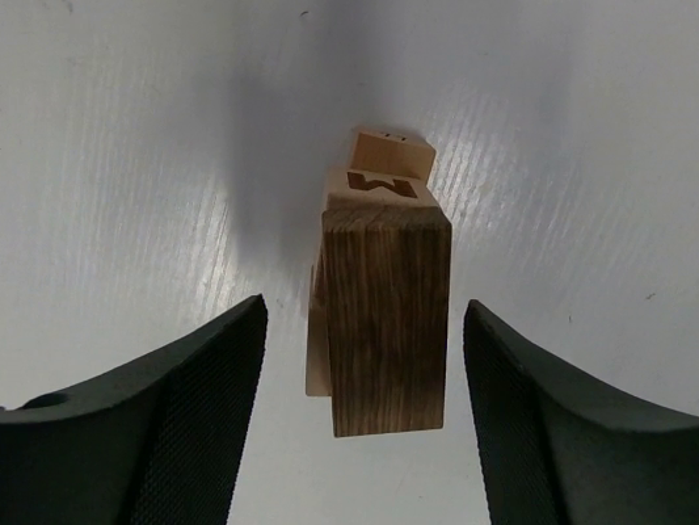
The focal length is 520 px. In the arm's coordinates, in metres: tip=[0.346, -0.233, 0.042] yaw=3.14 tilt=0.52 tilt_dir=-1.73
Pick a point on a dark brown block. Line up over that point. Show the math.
Dark brown block: pixel (386, 324)
Spot straight below the gripper: (361, 308)
Offset right in the picture ≈ 0.005 m
Offset up in the picture ≈ 0.008 m, after correcting for the viewing angle (in raw pixels, the point is below the landing spot)
Picture right, in the arm's axes = (cos(yaw), sin(yaw)) = (cos(3.14), sin(3.14)) = (-1.000, 0.002)
Picture up, in the arm's axes = (-sin(yaw), cos(yaw)) = (-0.002, -1.000)
Move = offset right * picture right + offset up * picture up = 0.005 * (-1.000, 0.002) + 0.008 * (-0.002, -1.000) = (-0.005, -0.008) m
New position = tip + move = (0.346, -0.233) + (-0.005, -0.008) = (0.341, -0.241) m
Length of the move = sqrt((-0.005)^2 + (-0.008)^2) = 0.009 m
Already lined up (within 0.02 m)? 0.009 < 0.02, so yes
